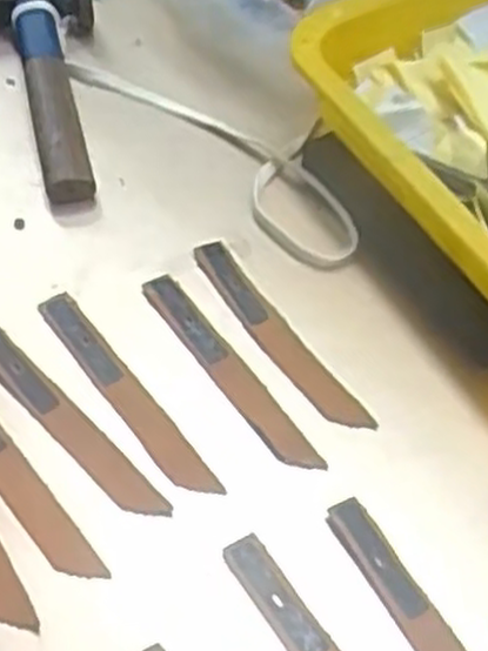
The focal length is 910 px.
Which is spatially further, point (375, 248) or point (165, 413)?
point (375, 248)

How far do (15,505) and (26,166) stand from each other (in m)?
0.196

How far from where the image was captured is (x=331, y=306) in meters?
0.439

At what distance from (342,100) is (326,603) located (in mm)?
236

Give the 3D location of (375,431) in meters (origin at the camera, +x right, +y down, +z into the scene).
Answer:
(0.058, 0.047, 0.397)

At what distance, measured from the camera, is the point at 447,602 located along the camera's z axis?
1.152 ft

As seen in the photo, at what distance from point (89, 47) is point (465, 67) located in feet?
0.710

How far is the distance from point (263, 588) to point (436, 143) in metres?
0.240

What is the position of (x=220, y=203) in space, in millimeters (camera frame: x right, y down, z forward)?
(-12, -60, 468)

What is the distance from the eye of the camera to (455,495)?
15.02 inches

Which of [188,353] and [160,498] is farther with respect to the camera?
[188,353]

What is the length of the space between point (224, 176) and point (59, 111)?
90mm

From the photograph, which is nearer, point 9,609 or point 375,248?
point 9,609

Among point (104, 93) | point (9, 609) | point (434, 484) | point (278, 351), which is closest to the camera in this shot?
point (9, 609)

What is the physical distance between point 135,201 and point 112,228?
0.070 ft

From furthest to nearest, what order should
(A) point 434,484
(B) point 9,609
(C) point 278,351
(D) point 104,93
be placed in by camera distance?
(D) point 104,93 → (C) point 278,351 → (A) point 434,484 → (B) point 9,609

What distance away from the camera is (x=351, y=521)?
370 millimetres

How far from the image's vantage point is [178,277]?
44.4cm

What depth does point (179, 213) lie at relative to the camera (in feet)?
1.538

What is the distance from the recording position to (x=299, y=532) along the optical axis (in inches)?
14.32

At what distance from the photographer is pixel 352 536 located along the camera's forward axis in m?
0.365

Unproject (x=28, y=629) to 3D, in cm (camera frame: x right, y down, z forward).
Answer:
(-8.2, 11.5, 33.2)

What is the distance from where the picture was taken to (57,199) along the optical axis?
0.464 m
